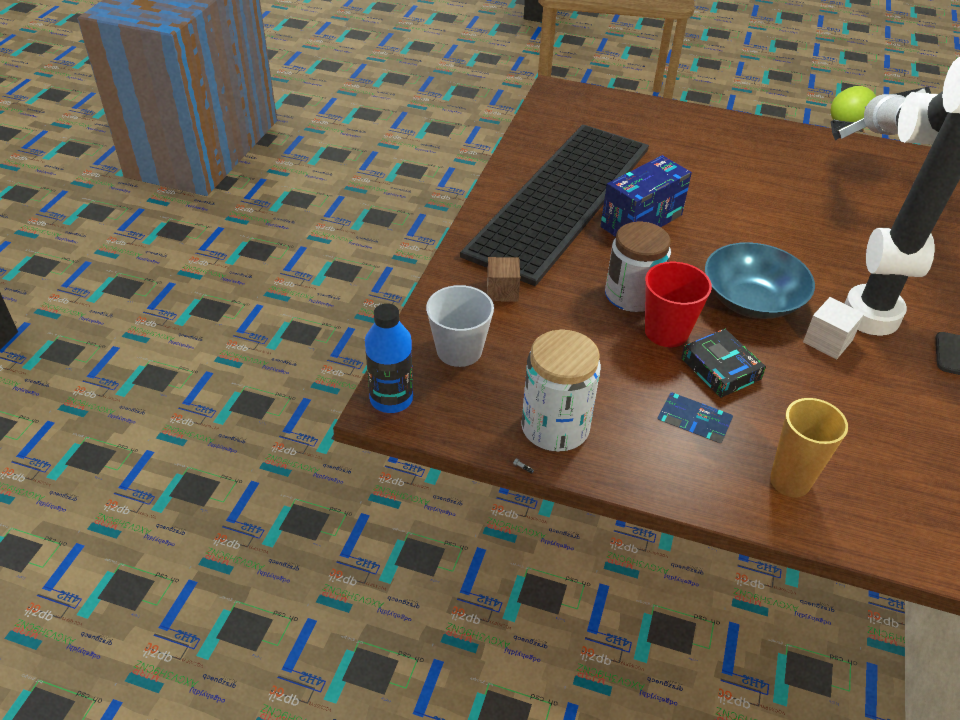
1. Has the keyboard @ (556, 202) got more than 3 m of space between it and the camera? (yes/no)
No.
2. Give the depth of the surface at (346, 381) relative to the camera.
About 2.15 m.
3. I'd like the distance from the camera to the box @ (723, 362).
About 1.22 m.
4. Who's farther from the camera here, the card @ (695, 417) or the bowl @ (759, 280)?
The bowl.
